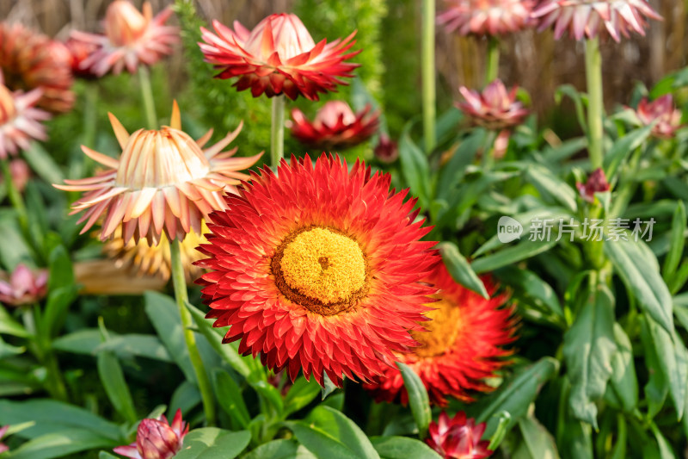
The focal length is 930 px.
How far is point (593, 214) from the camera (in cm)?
29.8
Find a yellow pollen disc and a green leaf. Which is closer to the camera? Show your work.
Yellow pollen disc: at (323, 265), depth ≈ 23.4 cm
Green leaf: at (591, 353), depth ≈ 29.0 cm
Compare the depths: 23.4 < 29.0
Answer: yellow pollen disc
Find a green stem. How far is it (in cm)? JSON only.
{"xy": [190, 332], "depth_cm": 26.3}
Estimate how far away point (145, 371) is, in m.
0.339
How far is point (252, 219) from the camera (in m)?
0.229
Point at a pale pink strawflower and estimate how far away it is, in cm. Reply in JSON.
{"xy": [158, 182], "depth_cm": 23.8}
